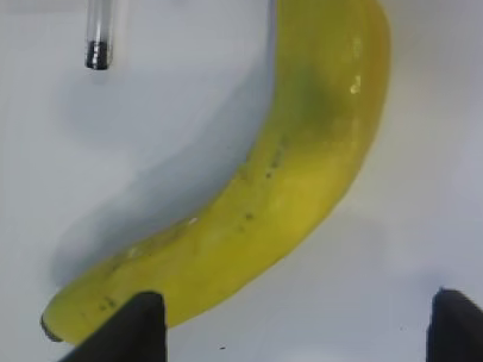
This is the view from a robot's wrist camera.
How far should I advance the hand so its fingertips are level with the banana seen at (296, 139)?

About 6.2 centimetres.

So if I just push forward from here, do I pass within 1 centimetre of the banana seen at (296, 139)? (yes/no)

No.

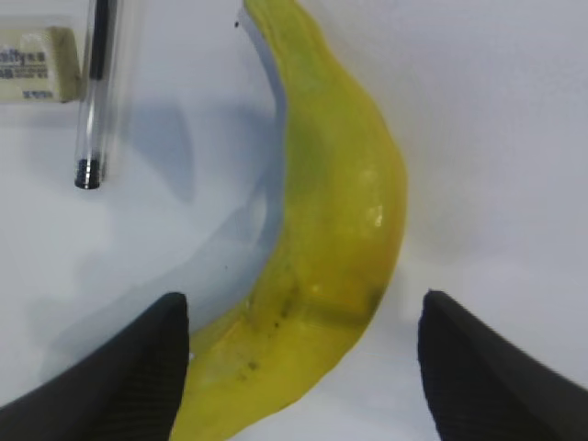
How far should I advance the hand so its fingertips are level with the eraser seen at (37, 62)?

About 4.2 centimetres.

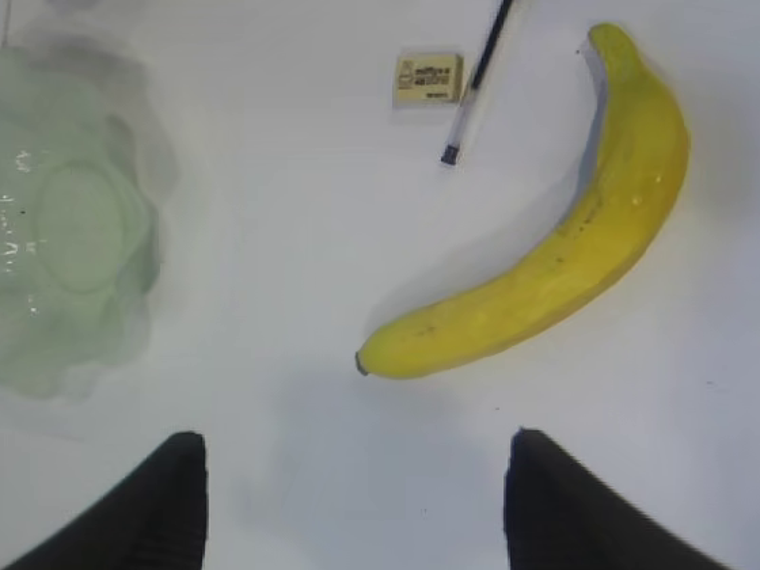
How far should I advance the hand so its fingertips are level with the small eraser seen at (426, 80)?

About 24.5 centimetres.

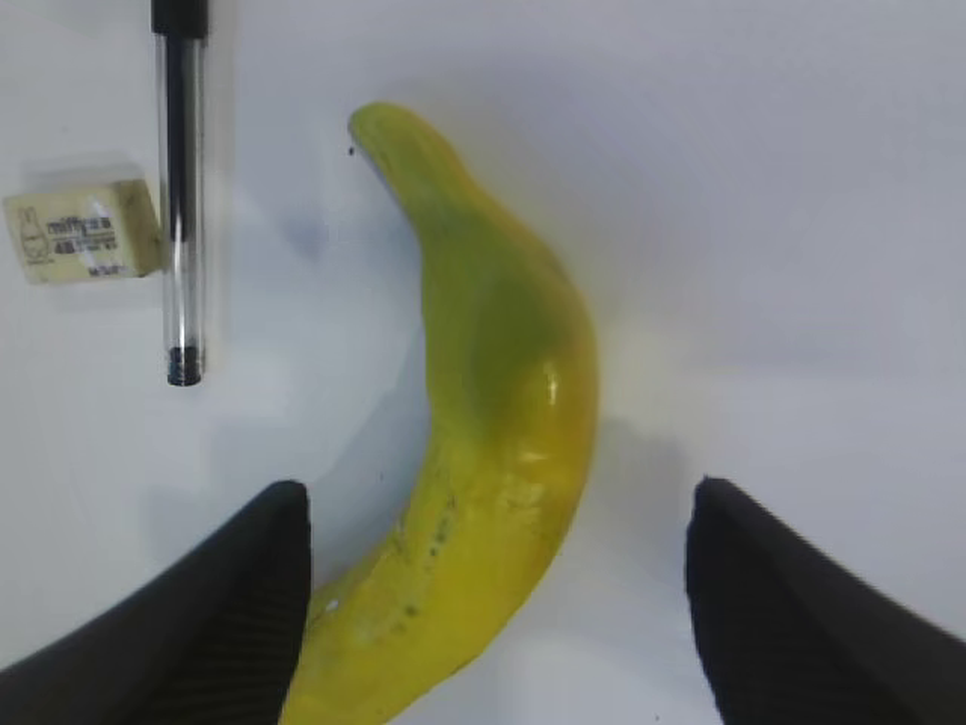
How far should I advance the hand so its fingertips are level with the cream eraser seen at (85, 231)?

About 6.9 centimetres.

